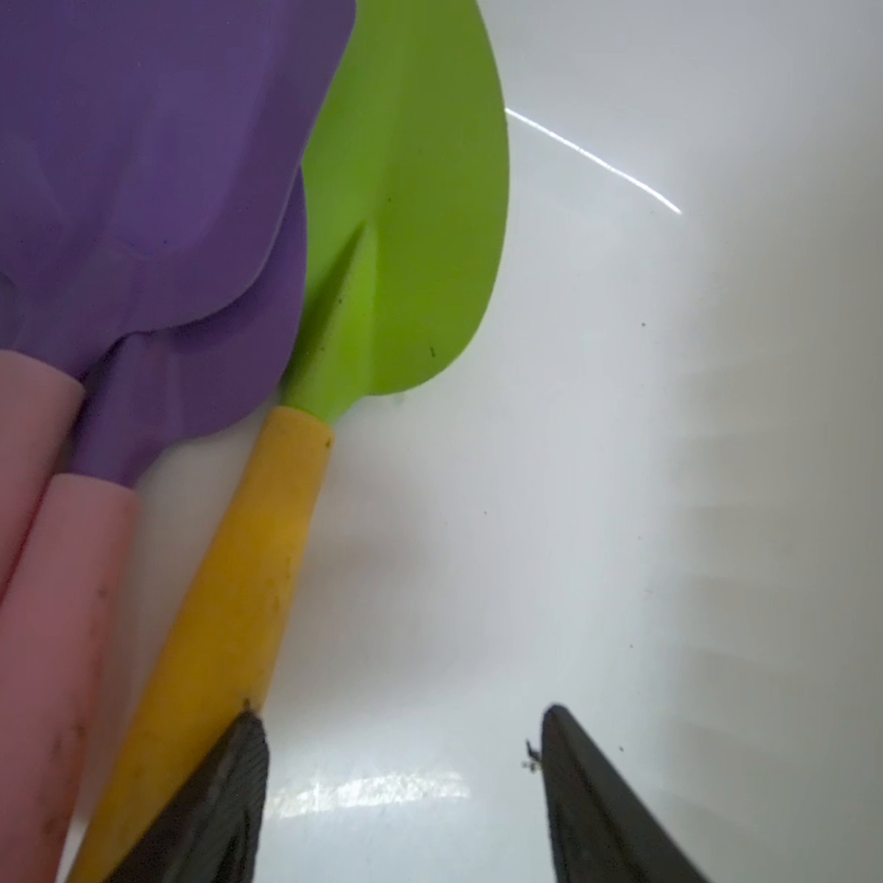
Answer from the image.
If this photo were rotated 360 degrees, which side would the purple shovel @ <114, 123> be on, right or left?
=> left
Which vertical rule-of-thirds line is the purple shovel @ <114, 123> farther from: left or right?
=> right
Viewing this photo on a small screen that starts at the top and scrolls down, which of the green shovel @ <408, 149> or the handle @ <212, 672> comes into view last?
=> the handle
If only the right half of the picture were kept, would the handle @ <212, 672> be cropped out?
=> yes
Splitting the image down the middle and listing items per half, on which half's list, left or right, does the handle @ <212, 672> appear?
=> left
